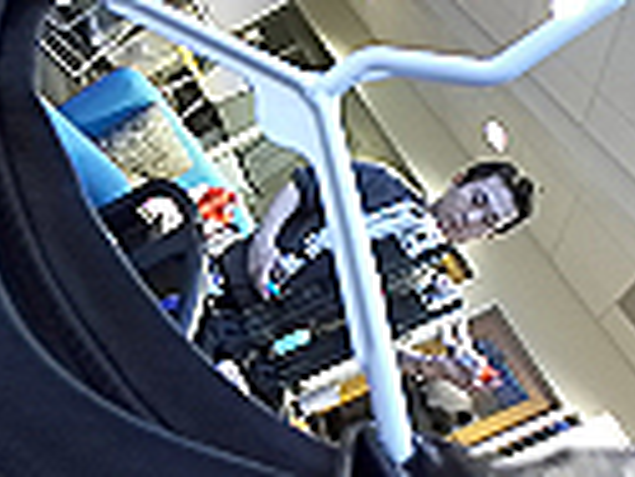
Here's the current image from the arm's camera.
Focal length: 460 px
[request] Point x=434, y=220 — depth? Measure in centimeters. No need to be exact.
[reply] Approximately 105 centimeters.
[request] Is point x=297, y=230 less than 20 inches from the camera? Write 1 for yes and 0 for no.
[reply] 0
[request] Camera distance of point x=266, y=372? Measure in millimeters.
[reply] About 1100 millimeters from the camera.
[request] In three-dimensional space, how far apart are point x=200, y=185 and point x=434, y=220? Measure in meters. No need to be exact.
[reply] Straight line: 1.35 meters.
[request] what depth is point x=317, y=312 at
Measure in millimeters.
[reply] It's 1019 millimeters away.
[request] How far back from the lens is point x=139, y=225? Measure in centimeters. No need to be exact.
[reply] Depth: 95 centimeters.
